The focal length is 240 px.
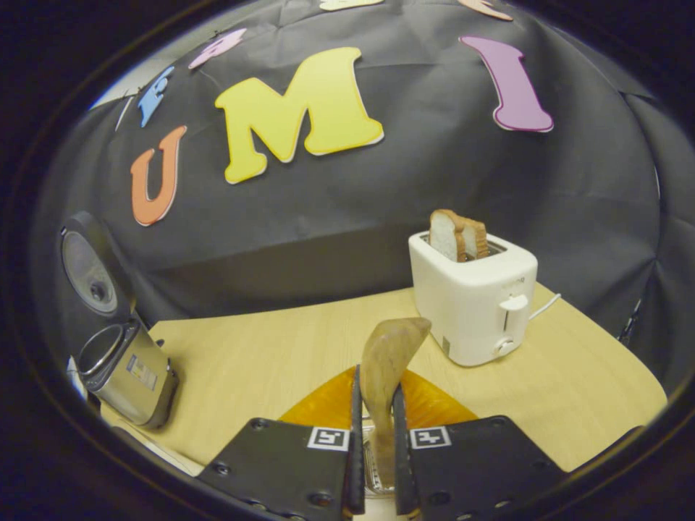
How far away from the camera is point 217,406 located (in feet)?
0.873

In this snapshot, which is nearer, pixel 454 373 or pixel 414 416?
pixel 414 416

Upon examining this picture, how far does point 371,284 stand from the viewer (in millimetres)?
510

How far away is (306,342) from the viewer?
40.5 centimetres

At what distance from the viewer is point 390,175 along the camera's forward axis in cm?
39.2

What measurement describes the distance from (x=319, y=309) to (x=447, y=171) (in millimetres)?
414

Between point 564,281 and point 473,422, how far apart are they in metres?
0.586

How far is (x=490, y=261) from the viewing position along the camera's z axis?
0.236m

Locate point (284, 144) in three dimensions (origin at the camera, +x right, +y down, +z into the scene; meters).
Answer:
(-0.125, -0.258, 0.402)

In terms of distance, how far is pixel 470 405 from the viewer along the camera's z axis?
19.8 centimetres

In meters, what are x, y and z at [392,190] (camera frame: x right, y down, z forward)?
(0.078, -0.143, 0.403)

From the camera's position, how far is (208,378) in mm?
339

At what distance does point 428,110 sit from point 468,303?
1.215ft

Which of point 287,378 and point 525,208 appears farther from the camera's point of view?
point 525,208

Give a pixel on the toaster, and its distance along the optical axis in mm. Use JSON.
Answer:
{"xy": [473, 300], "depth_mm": 222}

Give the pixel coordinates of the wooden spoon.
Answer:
(384, 369)

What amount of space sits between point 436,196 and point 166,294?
85.4 centimetres

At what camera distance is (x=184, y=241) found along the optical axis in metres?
0.521

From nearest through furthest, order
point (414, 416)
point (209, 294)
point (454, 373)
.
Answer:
1. point (414, 416)
2. point (454, 373)
3. point (209, 294)
